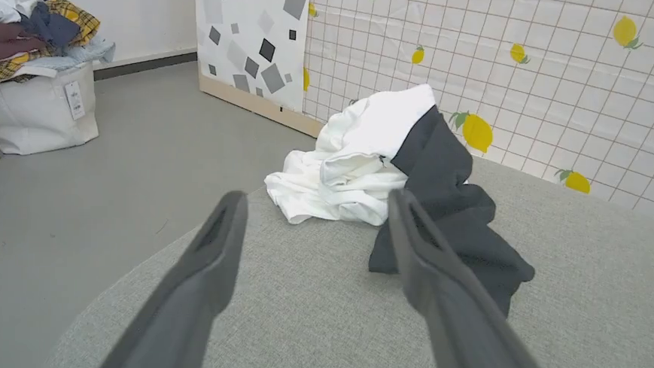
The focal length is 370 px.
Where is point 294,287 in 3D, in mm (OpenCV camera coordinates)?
(-25, 77, 277)

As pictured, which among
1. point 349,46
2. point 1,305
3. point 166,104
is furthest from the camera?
point 166,104

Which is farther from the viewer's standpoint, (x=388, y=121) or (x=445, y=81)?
(x=445, y=81)

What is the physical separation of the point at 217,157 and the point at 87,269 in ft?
1.684

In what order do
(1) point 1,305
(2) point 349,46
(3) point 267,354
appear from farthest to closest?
1. (2) point 349,46
2. (1) point 1,305
3. (3) point 267,354

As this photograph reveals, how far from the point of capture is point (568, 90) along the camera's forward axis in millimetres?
851

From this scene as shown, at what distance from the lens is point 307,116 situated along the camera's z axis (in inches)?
50.77

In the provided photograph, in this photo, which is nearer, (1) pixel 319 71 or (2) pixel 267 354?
(2) pixel 267 354

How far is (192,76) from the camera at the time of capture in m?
1.763

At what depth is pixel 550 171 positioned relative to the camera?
0.936 m

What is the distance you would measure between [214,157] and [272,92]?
0.353 meters

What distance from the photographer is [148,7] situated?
5.331 ft

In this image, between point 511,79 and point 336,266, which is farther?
point 511,79

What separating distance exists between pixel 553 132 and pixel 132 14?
1.698 metres

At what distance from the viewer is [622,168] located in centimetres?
85.3

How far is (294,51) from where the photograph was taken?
120.5cm

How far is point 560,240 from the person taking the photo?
0.357 m

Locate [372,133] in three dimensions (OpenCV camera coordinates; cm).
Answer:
(4.1, -4.6, 33.7)

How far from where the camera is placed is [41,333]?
23.49 inches

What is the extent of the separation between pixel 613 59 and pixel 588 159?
8.85 inches

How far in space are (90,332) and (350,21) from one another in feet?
3.403

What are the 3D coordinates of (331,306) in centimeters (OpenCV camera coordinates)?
(0.3, 8.7, 26.5)

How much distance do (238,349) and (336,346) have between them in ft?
0.204
